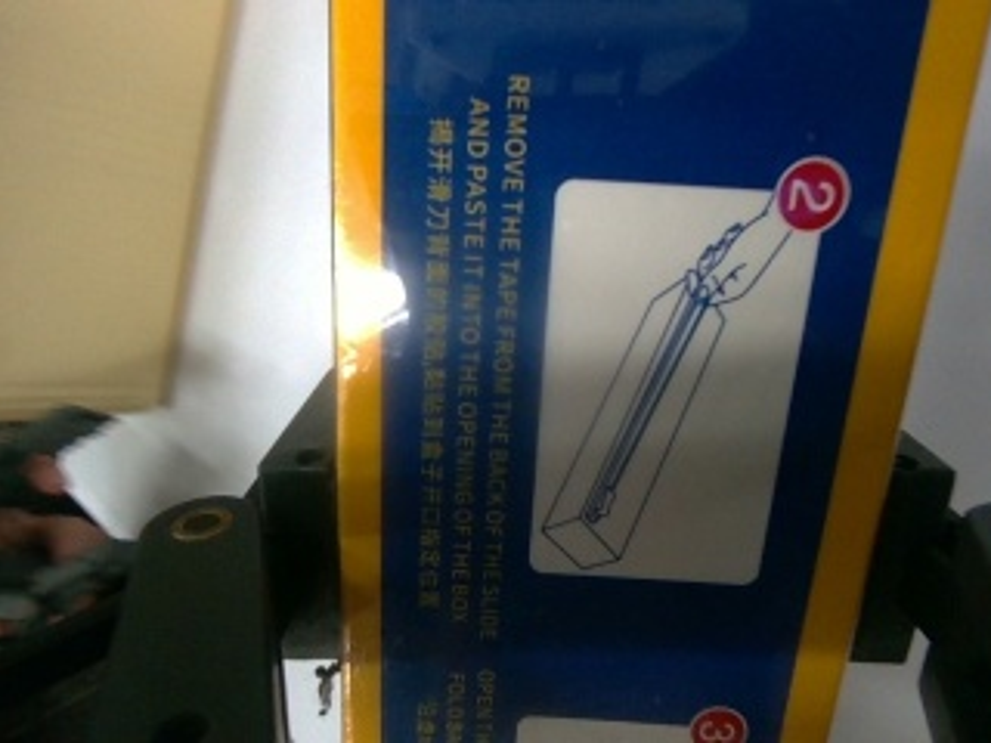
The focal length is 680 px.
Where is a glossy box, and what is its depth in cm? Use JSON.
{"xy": [624, 311], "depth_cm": 6.6}
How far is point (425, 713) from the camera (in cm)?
7.8
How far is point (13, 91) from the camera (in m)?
0.309
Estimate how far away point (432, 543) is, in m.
0.073
